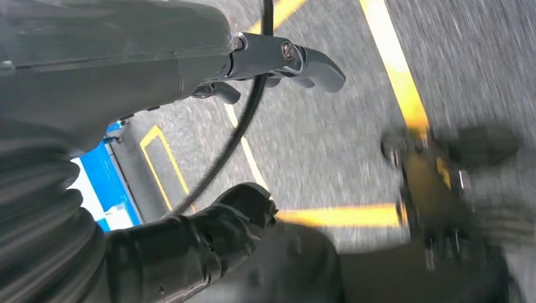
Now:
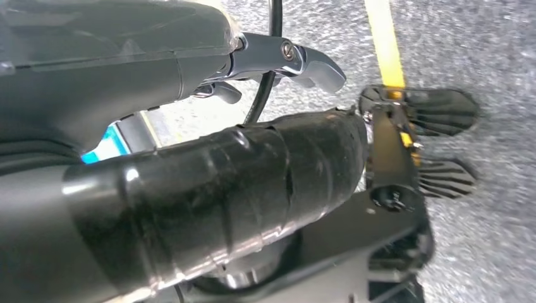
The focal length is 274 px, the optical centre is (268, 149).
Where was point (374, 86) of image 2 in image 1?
[396, 130]
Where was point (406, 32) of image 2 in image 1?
[423, 71]
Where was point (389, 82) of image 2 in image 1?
[411, 123]
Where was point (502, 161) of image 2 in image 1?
out of view
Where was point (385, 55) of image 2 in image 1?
[404, 96]
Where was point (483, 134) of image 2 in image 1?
[531, 169]
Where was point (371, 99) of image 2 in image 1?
[394, 142]
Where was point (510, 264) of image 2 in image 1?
out of view
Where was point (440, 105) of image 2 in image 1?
[473, 141]
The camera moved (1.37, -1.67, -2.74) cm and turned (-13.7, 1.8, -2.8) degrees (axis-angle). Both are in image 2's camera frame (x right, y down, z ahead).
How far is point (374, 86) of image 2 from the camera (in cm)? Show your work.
Same point in image 1: (396, 130)
Lens distortion: small
Without the rotation = (396, 130) rotated by (13.7, -1.8, 2.8) degrees = (393, 69)
Parallax in x = 393 - 374 = 19 px
Pixels from centre = 393 - 268 = 125 px
Depth = (focal length * move right - pixels from centre * move ahead) / parallax = (274 * 1.37 - 125 * (-2.74)) / 19 = (375.38 - (-342.5)) / 19 = 717.88 / 19 = 37.8 cm
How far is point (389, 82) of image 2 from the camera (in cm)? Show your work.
Same point in image 1: (411, 123)
Lens distortion: small
Without the rotation = (411, 123) rotated by (13.7, -1.8, 2.8) degrees = (410, 62)
Parallax in x = 410 - 389 = 21 px
Pixels from centre = 410 - 268 = 142 px
Depth = (focal length * move right - pixels from centre * move ahead) / parallax = (274 * 1.37 - 142 * (-2.74)) / 21 = (375.38 - (-389.08)) / 21 = 764.46 / 21 = 36.4 cm
